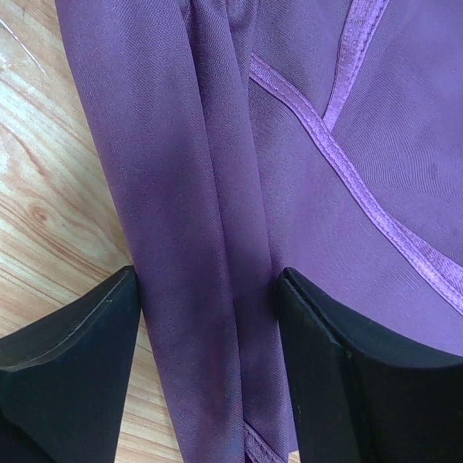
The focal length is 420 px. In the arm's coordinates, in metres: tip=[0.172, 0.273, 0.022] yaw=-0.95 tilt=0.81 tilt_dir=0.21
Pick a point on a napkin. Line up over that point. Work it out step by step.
Napkin: at (421, 145)
Going straight down, the gripper lands at: (207, 277)
Offset right in the image ≈ 0.114 m
Offset up in the image ≈ 0.049 m
Image right, in the arm's axes = (cos(yaw), sin(yaw)) = (cos(-0.95), sin(-0.95)) = (0.582, -0.813)
Image up, in the arm's axes = (-sin(yaw), cos(yaw)) = (0.813, 0.582)
Move = offset right * image right + offset up * image up = 0.114 * (0.582, -0.813) + 0.049 * (0.813, 0.582) = (0.106, -0.064) m
Target = tip + move = (0.172, 0.273) + (0.106, -0.064) = (0.278, 0.209) m
Length of the move = sqrt(0.106^2 + (-0.064)^2) = 0.124 m
Lined up to begin with (within 0.02 m)? 0.124 >= 0.02, so no
